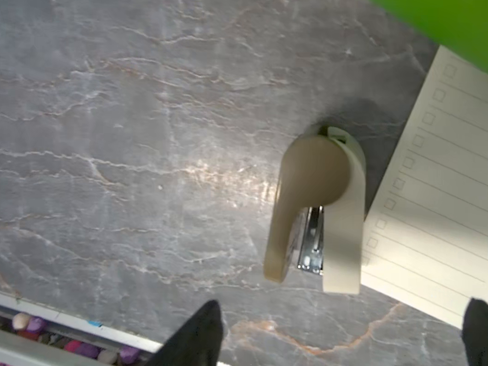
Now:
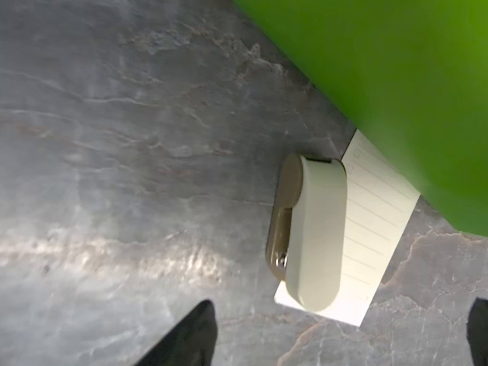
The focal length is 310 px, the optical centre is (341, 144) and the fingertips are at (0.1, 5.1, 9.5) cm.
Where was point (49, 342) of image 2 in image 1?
[173, 245]
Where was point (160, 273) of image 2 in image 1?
[239, 203]
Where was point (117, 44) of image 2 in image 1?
out of view
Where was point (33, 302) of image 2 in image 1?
[158, 211]
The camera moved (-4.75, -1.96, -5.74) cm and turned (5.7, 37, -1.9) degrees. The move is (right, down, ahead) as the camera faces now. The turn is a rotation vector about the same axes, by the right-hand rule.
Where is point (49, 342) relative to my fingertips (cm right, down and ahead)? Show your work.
Same point in image 1: (173, 245)
Lens distortion: small
Corrected for the turn = (173, 245) rotated by (-5.7, -37, 1.9) degrees = (-395, 409)
Parallax in x = -395 − 49 = -444 px
Pixels from centre = -395 − 341 = -736 px
Depth = (focal length × move right − pixels from centre × move ahead) ÷ parallax = (310 × (-4.75) − (-736) × (-5.74)) ÷ (-444) = (-1472.5 − 4224.64) ÷ (-444) = -5697.14 ÷ (-444) = 12.8 cm
Right of the camera ≈ -12.1 cm
Down from the camera ≈ 7.6 cm
From the fingertips = (right, down, depth) − fingertips = (-12.1, 7.6, 12.8) − (0.1, 5.1, 9.5) = (-12.2, 2.5, 3.3) cm
If I closed now, would that point be between the fingertips? no
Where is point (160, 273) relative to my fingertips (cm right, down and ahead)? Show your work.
Same point in image 1: (239, 203)
Lens distortion: small
Corrected for the turn = (239, 203) rotated by (-5.7, -37, 1.9) degrees = (-123, 279)
Parallax in x = -123 − 160 = -283 px
Pixels from centre = -123 − 341 = -464 px
Depth = (focal length × move right − pixels from centre × move ahead) ÷ parallax = (310 × (-4.75) − (-464) × (-5.74)) ÷ (-283) = (-1472.5 − 2663.36) ÷ (-283) = -4135.86 ÷ (-283) = 14.6 cm
Right of the camera ≈ -8.6 cm
Down from the camera ≈ 5.7 cm
From the fingertips = (right, down, depth) − fingertips = (-8.6, 5.7, 14.6) − (0.1, 5.1, 9.5) = (-8.7, 0.6, 5.1) cm
If I closed now, would that point be between the fingertips? no
